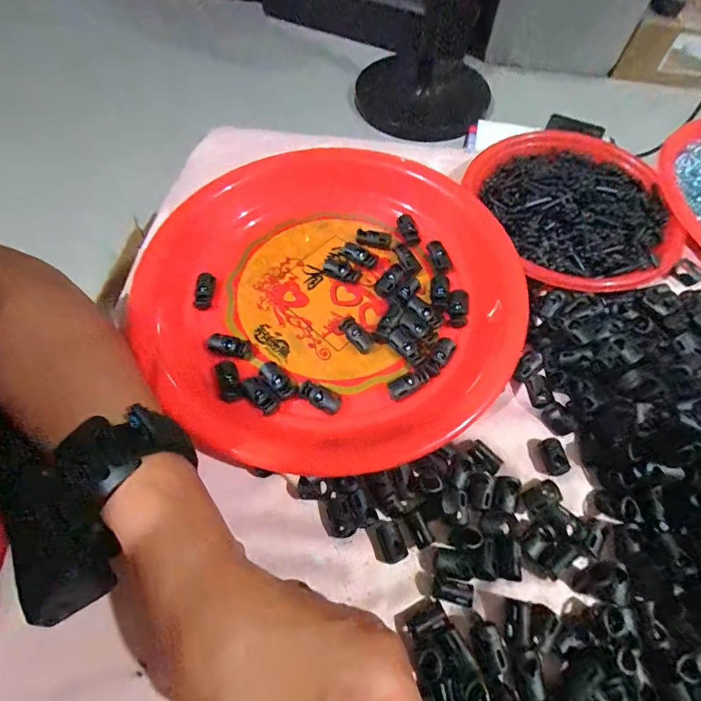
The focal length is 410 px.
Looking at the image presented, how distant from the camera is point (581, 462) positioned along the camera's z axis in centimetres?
24.4

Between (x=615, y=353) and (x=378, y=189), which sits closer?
(x=615, y=353)

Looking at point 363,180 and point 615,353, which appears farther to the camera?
point 363,180

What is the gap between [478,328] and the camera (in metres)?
0.282

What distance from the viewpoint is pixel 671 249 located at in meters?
0.297

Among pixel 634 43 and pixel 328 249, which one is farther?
pixel 634 43

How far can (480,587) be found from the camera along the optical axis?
0.214 metres

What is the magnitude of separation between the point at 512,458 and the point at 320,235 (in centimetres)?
21.0

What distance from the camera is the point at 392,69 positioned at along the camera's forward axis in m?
1.207

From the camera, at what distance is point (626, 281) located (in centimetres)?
28.8

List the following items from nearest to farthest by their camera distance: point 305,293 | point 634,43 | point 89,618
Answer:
point 89,618, point 305,293, point 634,43

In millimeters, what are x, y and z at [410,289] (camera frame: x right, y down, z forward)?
(43, -43, 291)

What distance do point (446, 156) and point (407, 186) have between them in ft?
0.280

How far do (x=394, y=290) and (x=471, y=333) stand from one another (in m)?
0.061

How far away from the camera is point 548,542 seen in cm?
22.0

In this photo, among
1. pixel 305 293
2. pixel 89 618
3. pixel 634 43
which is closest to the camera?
pixel 89 618

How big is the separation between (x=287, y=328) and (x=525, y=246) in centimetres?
18.6

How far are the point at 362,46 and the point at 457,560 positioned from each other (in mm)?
1306

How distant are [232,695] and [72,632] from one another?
0.393 ft

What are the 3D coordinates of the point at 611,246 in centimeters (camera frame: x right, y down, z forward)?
(19.0, -7.6, 29.7)

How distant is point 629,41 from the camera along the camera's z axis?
1161 millimetres

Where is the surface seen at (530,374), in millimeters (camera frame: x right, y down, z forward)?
(117, 15, 266)

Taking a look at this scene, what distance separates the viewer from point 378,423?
25.3 cm
